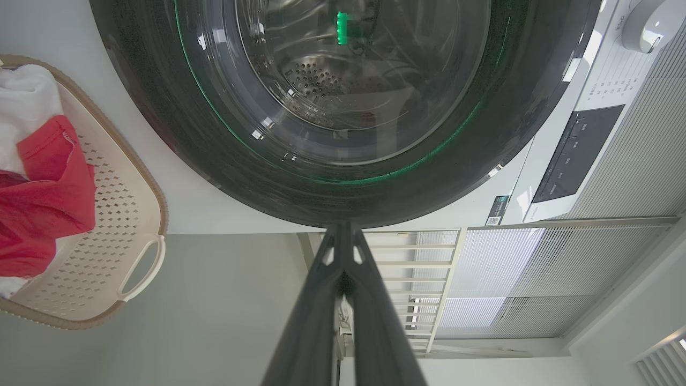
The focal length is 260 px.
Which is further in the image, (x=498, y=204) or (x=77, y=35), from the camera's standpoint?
(x=498, y=204)

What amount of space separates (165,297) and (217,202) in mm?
344

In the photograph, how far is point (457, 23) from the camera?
0.922 feet

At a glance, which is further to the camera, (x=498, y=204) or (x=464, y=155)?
(x=498, y=204)

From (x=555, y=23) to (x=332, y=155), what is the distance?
0.28 meters

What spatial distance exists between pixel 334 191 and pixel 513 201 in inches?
11.74

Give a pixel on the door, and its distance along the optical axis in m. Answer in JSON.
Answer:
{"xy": [177, 133], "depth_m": 0.324}

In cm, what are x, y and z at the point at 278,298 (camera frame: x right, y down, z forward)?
(-34.3, 48.0, 135.6)

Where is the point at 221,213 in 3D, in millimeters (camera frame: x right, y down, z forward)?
(-228, 12, 479)

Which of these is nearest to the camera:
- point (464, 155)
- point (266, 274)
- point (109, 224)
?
point (464, 155)

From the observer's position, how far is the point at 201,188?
0.44 m

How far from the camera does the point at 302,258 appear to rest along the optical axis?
1831 mm

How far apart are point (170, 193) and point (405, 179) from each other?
1.312 ft

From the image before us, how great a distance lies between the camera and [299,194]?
38.7 centimetres

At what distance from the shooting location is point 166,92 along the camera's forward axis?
296 millimetres

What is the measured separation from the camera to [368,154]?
1.234 ft

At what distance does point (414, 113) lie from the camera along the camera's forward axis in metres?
0.35

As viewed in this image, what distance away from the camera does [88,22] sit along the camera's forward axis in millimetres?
281
